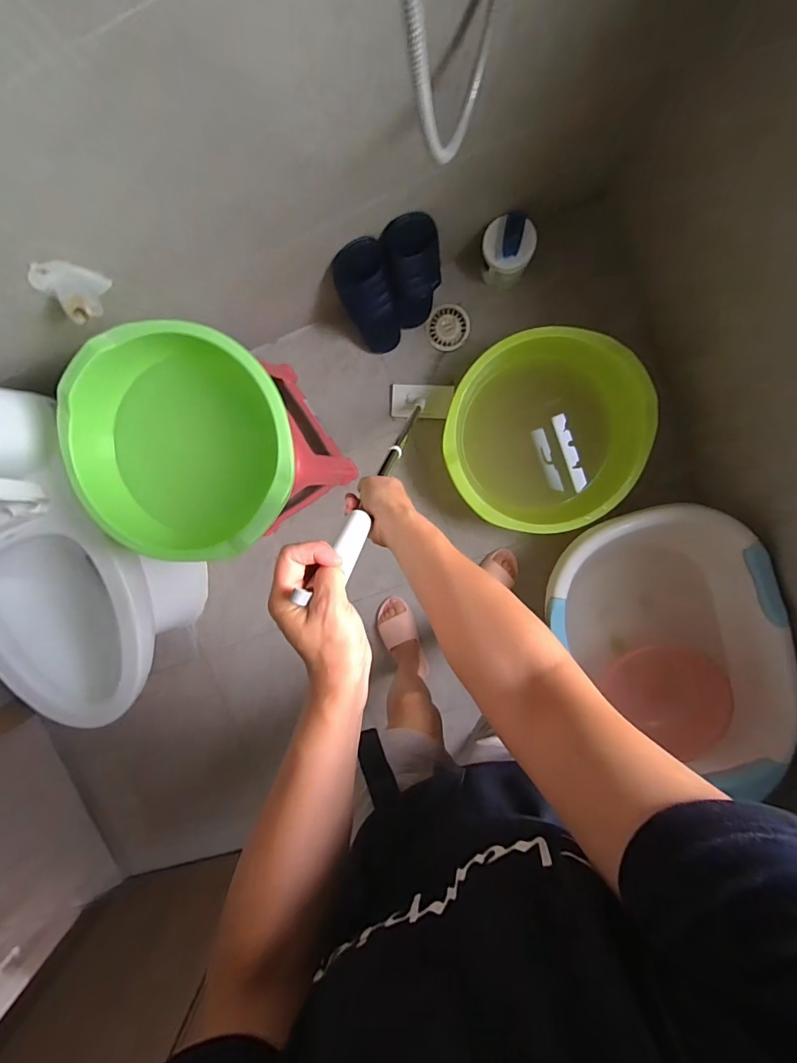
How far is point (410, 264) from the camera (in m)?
0.943
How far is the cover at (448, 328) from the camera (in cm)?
115.7
